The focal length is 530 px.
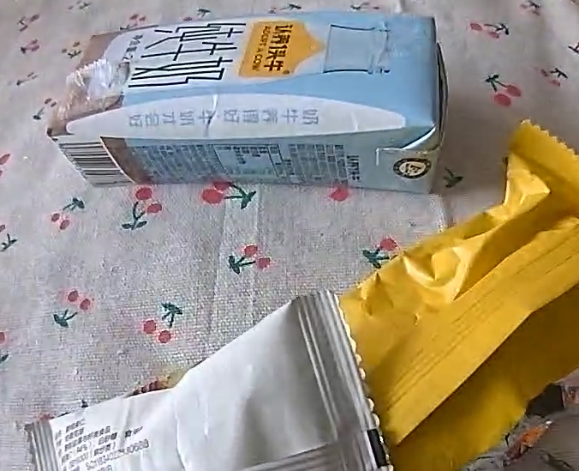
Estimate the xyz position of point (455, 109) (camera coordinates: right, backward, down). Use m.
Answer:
(0.058, -0.179, -0.047)

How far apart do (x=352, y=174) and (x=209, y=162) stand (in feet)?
0.140

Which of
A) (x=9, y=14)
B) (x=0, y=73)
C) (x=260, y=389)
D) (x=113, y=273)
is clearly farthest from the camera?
(x=9, y=14)

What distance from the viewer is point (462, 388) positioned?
107 millimetres

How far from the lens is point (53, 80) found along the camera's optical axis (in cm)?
22.3

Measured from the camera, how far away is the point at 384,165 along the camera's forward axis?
147 mm

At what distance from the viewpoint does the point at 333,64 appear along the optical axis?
143mm

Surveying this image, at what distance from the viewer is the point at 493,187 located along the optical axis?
0.161m

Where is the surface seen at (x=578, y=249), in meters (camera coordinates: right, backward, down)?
(0.075, -0.124, 0.000)

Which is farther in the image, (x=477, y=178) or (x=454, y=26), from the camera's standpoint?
(x=454, y=26)

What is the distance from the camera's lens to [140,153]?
0.519 ft

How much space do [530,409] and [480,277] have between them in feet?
0.116

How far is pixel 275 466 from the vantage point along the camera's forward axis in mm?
97

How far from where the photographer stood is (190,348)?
145mm

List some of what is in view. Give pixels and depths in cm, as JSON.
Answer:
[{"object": "pale blue milk carton", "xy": [263, 105], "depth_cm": 14.1}, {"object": "crumpled yellow wrapper", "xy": [520, 310], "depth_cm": 11.0}]

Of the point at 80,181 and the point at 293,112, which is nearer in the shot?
the point at 293,112

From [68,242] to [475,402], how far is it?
13.8 centimetres

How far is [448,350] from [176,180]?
4.14 inches
